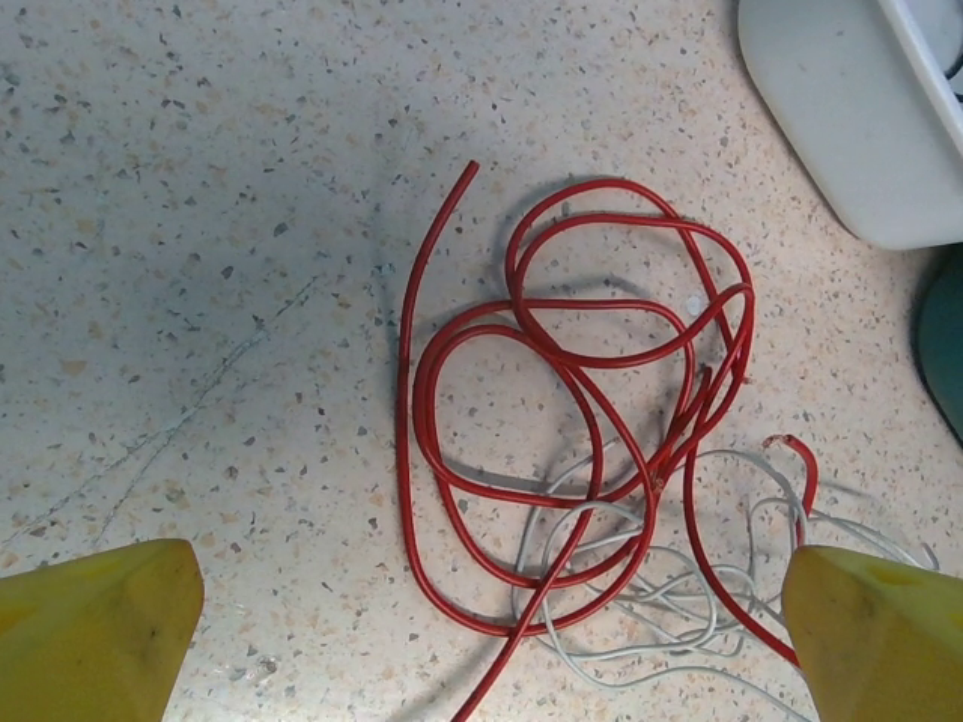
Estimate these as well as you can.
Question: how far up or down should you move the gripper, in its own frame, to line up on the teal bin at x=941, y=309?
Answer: Down 2.5cm.

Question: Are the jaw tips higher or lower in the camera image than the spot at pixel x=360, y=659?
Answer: Higher.

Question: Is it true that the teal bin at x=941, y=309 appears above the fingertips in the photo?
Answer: Yes.

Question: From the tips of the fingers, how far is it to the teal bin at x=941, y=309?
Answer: 27.2cm.

